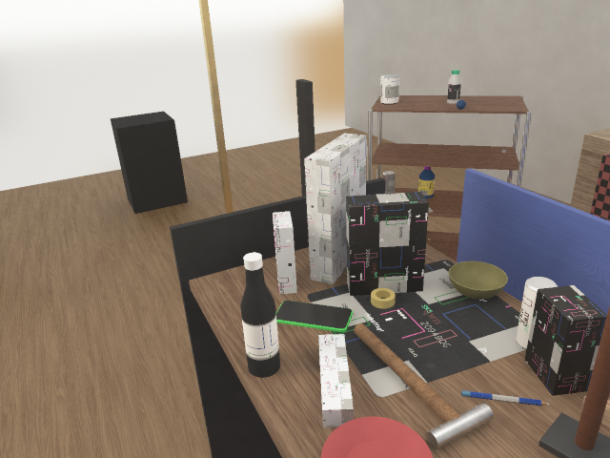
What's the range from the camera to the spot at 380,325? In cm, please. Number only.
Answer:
101.4
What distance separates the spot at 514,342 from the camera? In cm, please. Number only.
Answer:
95.0
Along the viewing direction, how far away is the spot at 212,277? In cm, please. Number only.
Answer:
122.1
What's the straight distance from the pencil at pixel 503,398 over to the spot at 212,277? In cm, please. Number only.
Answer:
70.4
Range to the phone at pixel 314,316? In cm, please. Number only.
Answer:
104.1
